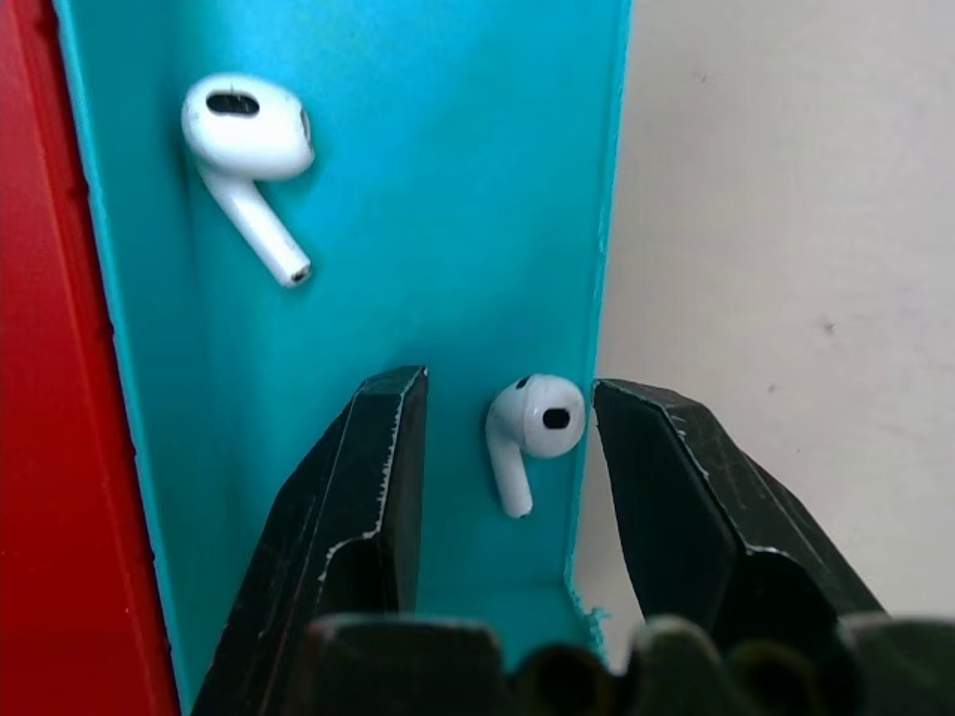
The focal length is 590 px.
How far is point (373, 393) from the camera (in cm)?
9.0
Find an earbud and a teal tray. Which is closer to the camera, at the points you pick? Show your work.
Earbud: at (246, 133), depth ≈ 8.6 cm
Teal tray: at (449, 212), depth ≈ 10.6 cm
Comparison: 8.6 < 10.6
Closer to the camera: earbud
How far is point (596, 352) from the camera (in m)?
0.116
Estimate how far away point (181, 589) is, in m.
0.085
